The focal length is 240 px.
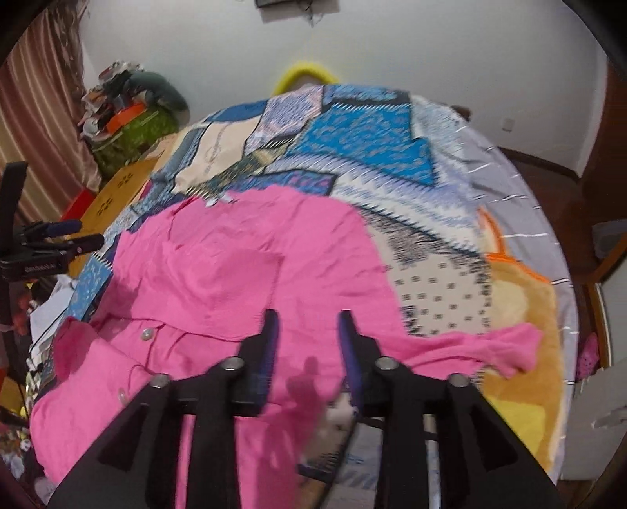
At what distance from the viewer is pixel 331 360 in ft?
0.559

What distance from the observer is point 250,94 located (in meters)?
1.216

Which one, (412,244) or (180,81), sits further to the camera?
(180,81)

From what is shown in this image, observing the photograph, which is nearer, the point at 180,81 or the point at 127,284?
the point at 127,284

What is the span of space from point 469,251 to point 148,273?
392 mm

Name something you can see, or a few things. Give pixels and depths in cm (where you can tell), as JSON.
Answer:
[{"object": "shirt", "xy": [243, 266], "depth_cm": 22.2}, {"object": "bedspread", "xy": [365, 133], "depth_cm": 42.7}, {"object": "striped curtain", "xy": [35, 118]}]

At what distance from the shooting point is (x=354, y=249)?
23.3cm

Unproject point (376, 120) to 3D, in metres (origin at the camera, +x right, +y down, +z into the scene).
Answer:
(0.151, -0.299, 0.444)

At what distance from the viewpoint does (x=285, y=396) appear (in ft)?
0.487

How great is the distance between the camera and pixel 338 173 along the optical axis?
319 millimetres

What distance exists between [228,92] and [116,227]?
1.283m

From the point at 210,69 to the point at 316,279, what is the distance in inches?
62.86

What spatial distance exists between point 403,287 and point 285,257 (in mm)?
119

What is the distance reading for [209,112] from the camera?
1.341 meters

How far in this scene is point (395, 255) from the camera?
9.43 inches

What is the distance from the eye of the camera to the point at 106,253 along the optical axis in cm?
36.4

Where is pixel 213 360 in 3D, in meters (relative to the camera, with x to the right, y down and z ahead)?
(-0.076, 0.083, 0.176)

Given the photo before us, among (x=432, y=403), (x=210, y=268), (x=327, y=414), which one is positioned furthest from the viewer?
(x=210, y=268)
